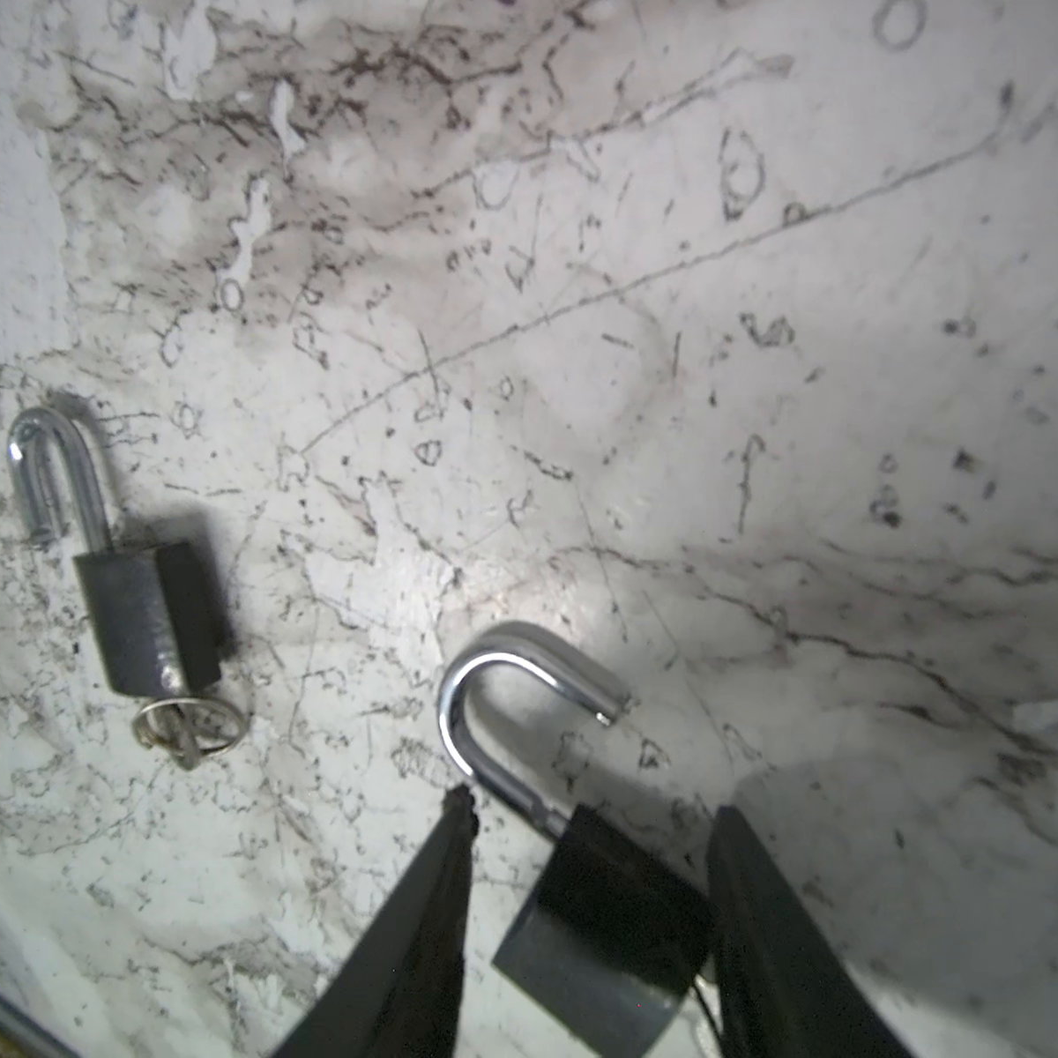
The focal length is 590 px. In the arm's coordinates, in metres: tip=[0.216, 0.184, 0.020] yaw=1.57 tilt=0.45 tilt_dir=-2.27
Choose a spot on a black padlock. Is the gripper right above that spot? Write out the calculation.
Black padlock: at (599, 926)
Going straight down, the gripper lands at: (596, 832)
Gap right in the picture ≈ 0.002 m
Gap up in the picture ≈ -0.013 m
Picture right, in the arm's axes = (cos(yaw), sin(yaw)) = (cos(1.57), sin(1.57)) = (0.001, 1.000)
Picture up, in the arm's axes = (-sin(yaw), cos(yaw)) = (-1.000, 0.001)
Move = gap right × picture right + gap up × picture up = 0.002 × (0.001, 1.000) + (-0.013) × (-1.000, 0.001) = (0.013, 0.002) m
New position = tip + move = (0.216, 0.184) + (0.013, 0.002) = (0.229, 0.186) m
Distance to move = √(0.013² + 0.002²) = 0.013 m
Lined up (within 0.02 m)? 0.013 < 0.02, so yes
